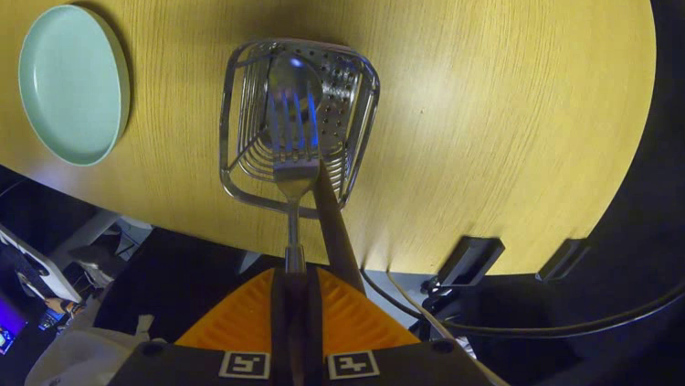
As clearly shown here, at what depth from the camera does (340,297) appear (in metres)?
0.117

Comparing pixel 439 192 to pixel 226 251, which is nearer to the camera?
pixel 439 192

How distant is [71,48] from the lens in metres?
0.185

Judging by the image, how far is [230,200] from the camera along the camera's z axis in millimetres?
298

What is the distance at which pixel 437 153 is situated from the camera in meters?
0.255

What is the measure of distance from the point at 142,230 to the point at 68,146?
1368 mm

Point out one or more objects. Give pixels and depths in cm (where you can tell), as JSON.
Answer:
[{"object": "wire cutlery holder", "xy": [346, 82]}, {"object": "dark spoon handle", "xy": [337, 226], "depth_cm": 15.5}, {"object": "wood-grain table", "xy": [512, 70], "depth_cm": 21.2}]

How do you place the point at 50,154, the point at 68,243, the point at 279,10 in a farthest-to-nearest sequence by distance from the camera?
the point at 68,243, the point at 50,154, the point at 279,10

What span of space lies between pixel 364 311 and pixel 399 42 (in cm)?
21.1

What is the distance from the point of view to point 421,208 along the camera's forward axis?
0.943 feet

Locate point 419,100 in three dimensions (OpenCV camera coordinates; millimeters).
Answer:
(65, -85, 229)

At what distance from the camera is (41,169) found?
0.963 feet

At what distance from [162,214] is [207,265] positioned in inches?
3.96

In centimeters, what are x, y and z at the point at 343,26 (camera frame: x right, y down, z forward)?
(0.5, -14.5, 19.7)

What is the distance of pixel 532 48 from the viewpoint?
0.652 ft

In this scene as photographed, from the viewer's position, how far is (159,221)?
1.081 ft

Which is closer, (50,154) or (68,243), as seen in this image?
(50,154)

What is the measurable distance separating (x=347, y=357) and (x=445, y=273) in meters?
0.286
